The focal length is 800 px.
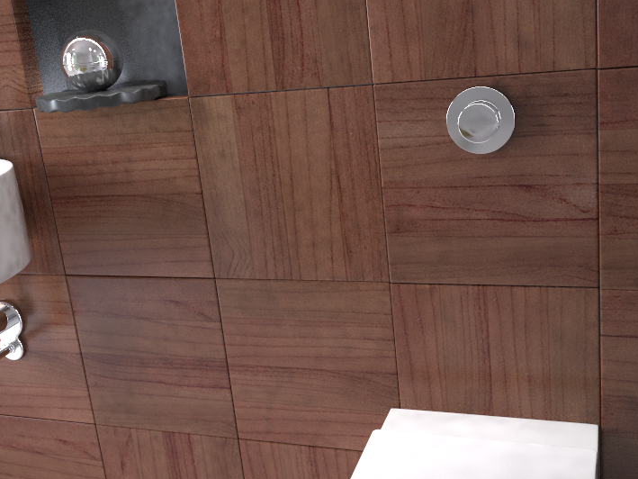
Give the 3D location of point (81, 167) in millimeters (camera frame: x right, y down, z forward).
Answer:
(-425, -130, 1416)

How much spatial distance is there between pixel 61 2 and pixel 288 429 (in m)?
0.89

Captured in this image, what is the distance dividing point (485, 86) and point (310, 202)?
0.34 metres

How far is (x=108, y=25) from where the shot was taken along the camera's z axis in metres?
1.44

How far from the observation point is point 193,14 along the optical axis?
4.12ft

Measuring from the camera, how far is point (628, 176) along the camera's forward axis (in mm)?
1109

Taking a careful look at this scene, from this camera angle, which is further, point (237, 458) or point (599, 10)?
point (237, 458)

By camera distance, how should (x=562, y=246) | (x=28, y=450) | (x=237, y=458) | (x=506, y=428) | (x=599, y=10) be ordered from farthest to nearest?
(x=28, y=450), (x=237, y=458), (x=506, y=428), (x=562, y=246), (x=599, y=10)

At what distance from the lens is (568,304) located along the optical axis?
3.94ft

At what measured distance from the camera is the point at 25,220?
4.77 ft

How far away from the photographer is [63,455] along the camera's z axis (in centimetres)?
165

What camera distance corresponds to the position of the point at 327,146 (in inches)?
49.3

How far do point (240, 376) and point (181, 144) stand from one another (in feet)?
1.41

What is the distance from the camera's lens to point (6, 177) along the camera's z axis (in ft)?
4.29

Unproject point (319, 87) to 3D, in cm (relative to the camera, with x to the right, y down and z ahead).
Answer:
(0, -24, 124)

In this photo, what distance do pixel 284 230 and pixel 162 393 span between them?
0.44m

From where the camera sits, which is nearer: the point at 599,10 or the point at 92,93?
the point at 599,10

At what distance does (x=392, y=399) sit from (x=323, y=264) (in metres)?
0.26

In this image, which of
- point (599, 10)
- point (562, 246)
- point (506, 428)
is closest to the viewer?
point (599, 10)

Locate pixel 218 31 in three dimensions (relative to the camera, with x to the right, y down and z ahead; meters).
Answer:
(-0.16, -0.33, 1.25)

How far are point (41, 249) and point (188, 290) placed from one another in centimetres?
31

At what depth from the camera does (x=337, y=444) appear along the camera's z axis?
4.65 feet

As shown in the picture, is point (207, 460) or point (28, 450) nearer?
point (207, 460)
